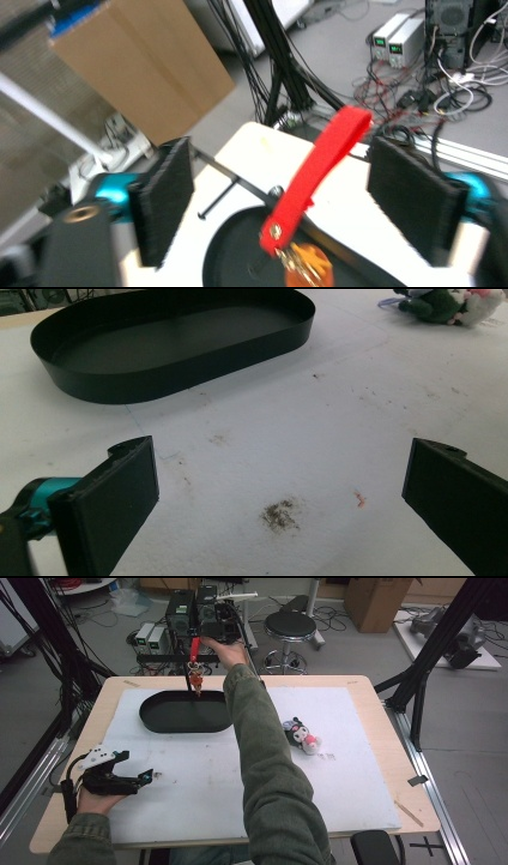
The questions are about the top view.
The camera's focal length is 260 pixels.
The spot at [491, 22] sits 110.4 cm from the camera.
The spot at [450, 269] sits 26.2 cm from the camera.
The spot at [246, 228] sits 39.4 cm from the camera.
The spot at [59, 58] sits 187.2 cm from the camera.
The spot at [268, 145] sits 50.1 cm from the camera.
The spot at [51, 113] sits 164.2 cm from the camera.
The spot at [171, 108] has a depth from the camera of 181.0 cm.
